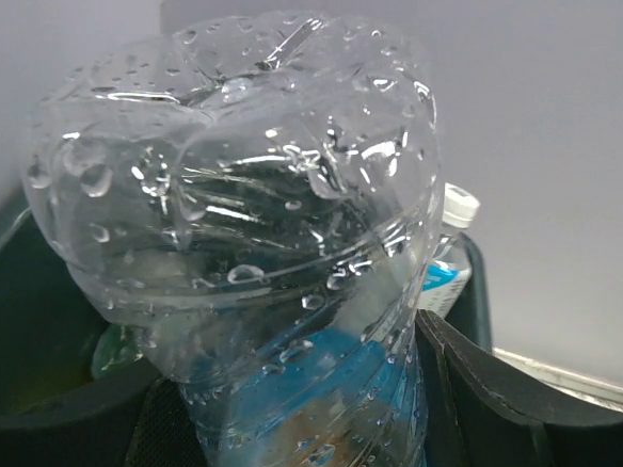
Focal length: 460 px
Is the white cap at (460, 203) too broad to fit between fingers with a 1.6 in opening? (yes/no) No.
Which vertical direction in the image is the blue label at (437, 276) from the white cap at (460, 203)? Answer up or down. Down.
